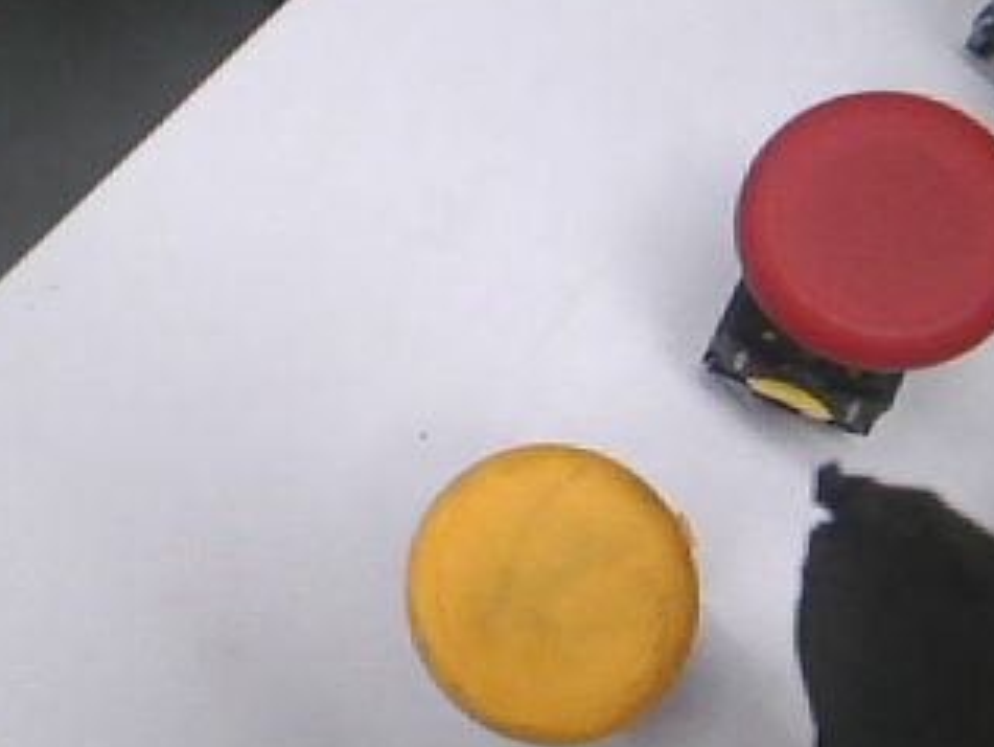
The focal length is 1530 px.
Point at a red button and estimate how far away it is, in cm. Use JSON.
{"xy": [885, 214], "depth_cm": 20.5}
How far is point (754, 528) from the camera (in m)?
0.27
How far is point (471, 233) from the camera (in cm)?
29.0
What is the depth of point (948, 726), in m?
0.10
